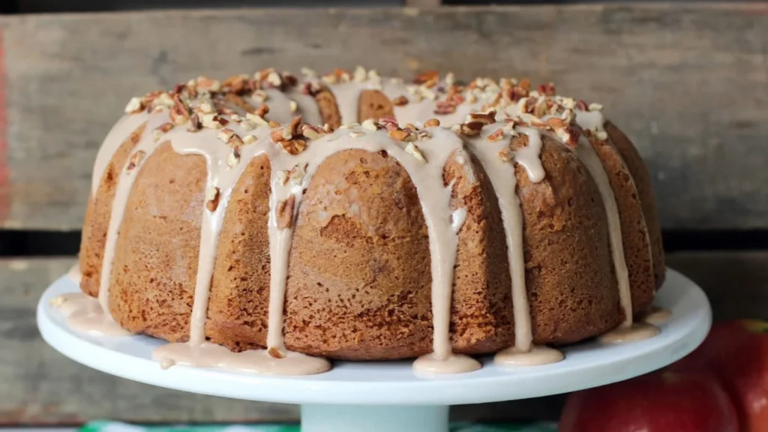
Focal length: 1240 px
Can you estimate how long the white cake stand seen at (391, 380) is, in millimetres?
290
